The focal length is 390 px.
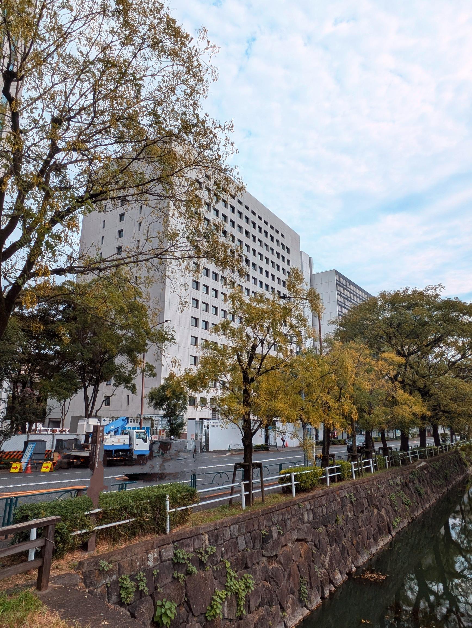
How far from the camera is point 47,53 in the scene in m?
6.60

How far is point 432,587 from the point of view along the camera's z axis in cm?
1225

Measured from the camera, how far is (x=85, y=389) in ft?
92.0

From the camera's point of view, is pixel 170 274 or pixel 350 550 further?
pixel 350 550

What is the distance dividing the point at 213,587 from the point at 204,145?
28.6ft

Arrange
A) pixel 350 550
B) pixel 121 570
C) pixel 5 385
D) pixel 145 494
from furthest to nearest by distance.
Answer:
1. pixel 5 385
2. pixel 350 550
3. pixel 145 494
4. pixel 121 570

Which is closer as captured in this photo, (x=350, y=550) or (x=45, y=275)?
(x=45, y=275)

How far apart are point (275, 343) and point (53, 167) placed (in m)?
7.29

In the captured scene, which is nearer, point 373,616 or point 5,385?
point 373,616

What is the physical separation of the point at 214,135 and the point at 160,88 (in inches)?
52.6

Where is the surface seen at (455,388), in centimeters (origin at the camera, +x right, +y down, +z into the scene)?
(1362, 461, 2423)

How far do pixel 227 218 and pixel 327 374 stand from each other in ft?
146

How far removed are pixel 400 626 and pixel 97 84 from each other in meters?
13.6

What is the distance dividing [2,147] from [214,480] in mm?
14474

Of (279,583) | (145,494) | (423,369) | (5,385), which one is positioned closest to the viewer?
(145,494)

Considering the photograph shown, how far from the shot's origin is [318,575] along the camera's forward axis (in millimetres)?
10992

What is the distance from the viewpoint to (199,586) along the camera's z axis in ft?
23.5

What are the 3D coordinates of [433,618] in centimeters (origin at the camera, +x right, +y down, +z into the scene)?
(513, 794, 1017)

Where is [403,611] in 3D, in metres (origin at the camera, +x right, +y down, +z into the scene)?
(4.53, 8.02, 10.54)

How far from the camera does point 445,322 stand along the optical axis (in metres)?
25.3

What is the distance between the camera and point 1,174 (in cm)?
664

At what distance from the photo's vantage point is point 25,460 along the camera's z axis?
818 inches

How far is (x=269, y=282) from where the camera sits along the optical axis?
64.1 meters
